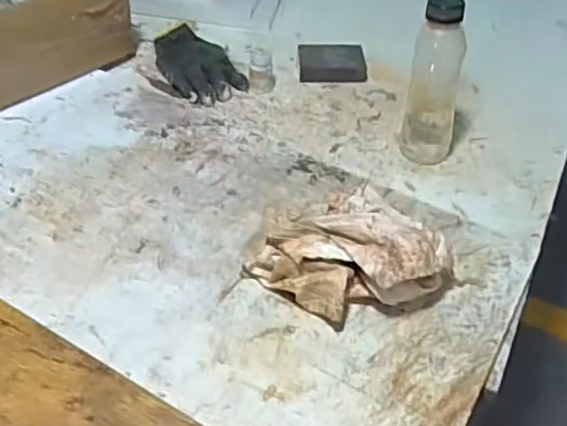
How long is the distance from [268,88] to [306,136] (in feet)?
0.397

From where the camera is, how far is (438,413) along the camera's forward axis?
19.62 inches

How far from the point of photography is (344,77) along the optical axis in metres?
0.892

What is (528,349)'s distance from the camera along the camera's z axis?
154.3 centimetres

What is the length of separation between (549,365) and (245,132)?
3.788 ft

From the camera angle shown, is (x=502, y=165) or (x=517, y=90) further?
(x=517, y=90)

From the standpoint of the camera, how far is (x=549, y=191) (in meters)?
0.737

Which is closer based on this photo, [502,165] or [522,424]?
[502,165]

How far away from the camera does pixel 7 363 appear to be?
0.350m

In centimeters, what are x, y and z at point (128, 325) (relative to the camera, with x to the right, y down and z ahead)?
(-14.1, 10.2, 55.2)

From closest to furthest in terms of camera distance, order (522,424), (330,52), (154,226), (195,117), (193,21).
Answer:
(154,226) < (195,117) < (330,52) < (193,21) < (522,424)

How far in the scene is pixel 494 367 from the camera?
0.549 meters

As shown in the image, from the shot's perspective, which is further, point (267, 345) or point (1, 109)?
point (1, 109)

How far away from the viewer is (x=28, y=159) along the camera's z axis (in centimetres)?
71.9

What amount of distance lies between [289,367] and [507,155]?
1.475ft

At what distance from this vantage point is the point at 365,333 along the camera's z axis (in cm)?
55.4

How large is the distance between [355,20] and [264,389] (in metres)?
0.740

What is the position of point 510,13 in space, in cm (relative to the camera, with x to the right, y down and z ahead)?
(42.6, -37.2, 114.2)

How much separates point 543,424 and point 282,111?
1134 mm

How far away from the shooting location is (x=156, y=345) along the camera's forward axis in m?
0.539

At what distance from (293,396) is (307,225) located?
0.171 metres

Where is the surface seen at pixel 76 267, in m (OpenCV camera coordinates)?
(-0.204, 0.054, 0.598)

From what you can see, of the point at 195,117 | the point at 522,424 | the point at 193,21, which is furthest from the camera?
the point at 522,424
